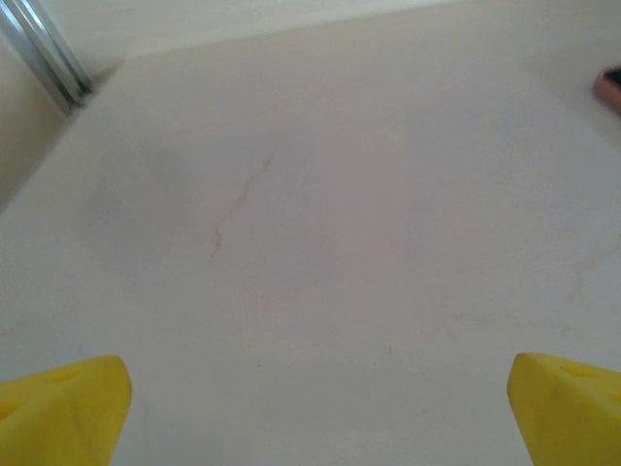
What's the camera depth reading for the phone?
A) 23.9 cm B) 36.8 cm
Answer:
A
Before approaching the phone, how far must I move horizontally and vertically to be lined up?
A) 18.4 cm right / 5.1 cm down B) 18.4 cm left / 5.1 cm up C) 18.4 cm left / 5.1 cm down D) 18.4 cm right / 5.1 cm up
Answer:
D
